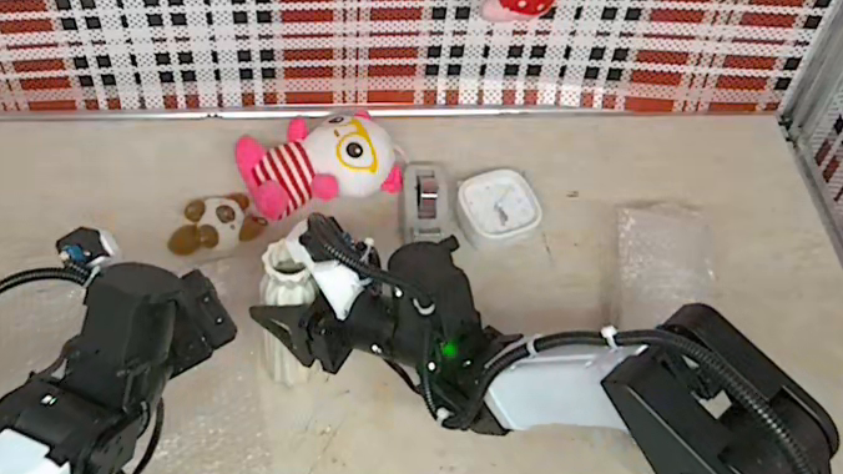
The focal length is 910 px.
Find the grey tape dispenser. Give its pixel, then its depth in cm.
(430, 186), 109.0 cm
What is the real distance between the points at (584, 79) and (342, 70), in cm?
33.6
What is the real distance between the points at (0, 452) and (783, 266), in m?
0.905
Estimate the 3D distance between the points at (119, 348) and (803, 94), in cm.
100.7
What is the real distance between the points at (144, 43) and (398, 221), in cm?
41.3
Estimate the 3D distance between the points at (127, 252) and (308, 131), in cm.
26.4
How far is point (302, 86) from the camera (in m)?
1.275
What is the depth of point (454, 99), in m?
1.286
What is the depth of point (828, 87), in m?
1.192
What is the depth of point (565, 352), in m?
0.659
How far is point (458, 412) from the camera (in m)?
0.752
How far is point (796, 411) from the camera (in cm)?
55.5
